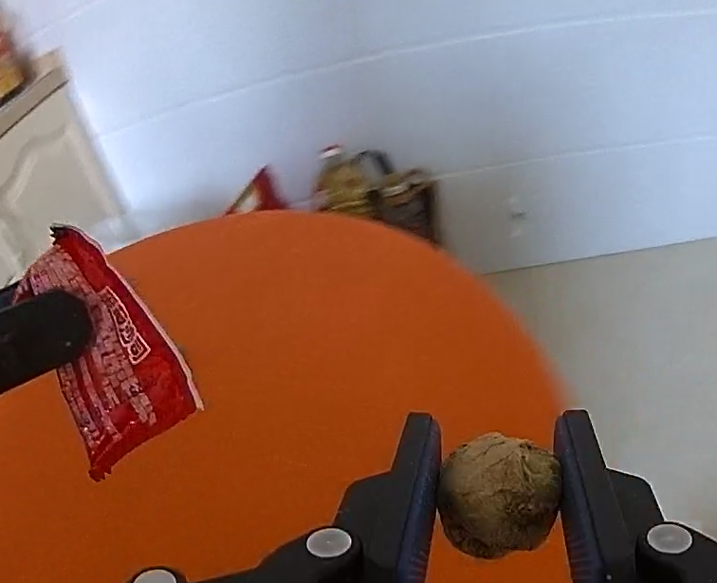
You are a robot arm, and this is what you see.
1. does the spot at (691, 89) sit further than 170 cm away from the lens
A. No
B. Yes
A.
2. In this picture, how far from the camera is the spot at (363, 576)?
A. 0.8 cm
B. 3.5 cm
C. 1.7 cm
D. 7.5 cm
D.
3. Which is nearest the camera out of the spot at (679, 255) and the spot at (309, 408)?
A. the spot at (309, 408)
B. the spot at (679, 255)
A.
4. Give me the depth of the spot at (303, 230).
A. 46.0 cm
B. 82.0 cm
A.
